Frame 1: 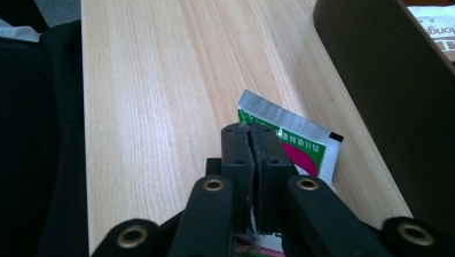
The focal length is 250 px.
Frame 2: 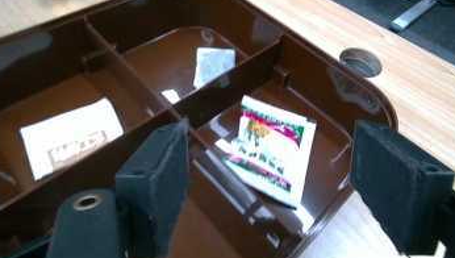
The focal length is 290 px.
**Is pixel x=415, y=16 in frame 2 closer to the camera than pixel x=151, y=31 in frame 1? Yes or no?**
No

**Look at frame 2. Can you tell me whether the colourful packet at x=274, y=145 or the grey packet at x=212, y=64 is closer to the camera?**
The colourful packet

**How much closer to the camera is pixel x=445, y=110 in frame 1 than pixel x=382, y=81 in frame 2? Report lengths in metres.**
0.210 metres

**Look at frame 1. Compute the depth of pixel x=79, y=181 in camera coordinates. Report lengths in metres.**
~0.188 metres

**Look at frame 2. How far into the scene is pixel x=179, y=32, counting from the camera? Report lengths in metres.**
~0.329 metres

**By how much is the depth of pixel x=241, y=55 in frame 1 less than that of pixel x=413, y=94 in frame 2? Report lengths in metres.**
0.115 metres

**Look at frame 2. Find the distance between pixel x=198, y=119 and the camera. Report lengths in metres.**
~0.246 metres

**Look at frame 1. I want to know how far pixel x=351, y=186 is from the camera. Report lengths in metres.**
~0.140 metres

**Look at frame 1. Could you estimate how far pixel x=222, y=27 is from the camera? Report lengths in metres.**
~0.198 metres

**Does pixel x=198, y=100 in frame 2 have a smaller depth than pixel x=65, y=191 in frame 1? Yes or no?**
No

